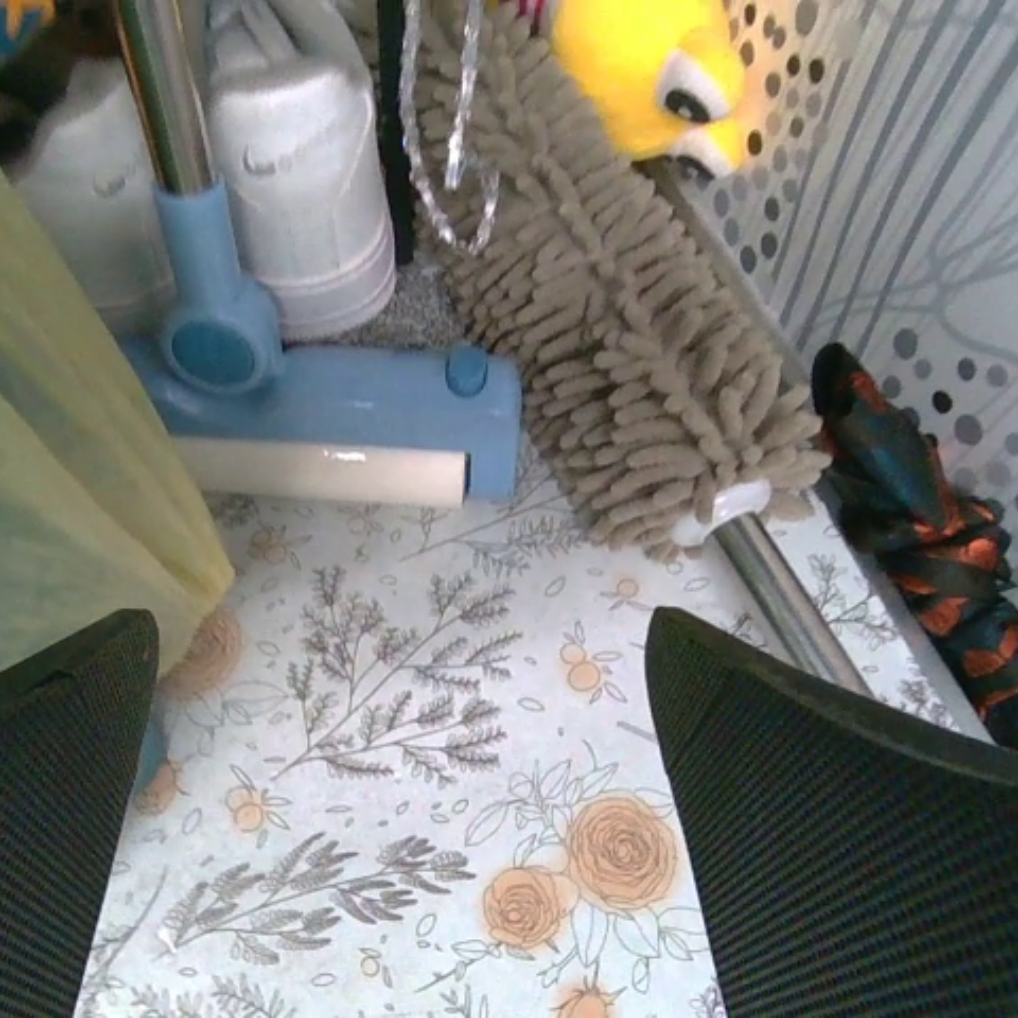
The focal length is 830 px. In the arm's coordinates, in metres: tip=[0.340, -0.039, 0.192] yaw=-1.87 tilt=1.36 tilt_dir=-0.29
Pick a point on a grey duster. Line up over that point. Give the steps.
Grey duster: pixel (630, 361)
Going straight down, the gripper lands at: (424, 795)
Error right in the image ~ 0.083 m
Error up in the image ~ 0.146 m
Image right, in the arm's axes = (cos(yaw), sin(yaw)) = (cos(-1.87), sin(-1.87)) = (-0.295, -0.956)
Image up, in the arm's axes = (-sin(yaw), cos(yaw)) = (0.956, -0.295)
Move = error right * image right + error up * image up = 0.083 * (-0.295, -0.956) + 0.146 * (0.956, -0.295) = (0.115, -0.122) m
New position = tip + move = (0.340, -0.039) + (0.115, -0.122) = (0.455, -0.161) m
Length of the move = sqrt(0.115**2 + (-0.122)**2) = 0.168 m
Lined up before moving (within 0.02 m)? 0.168 >= 0.02, so no
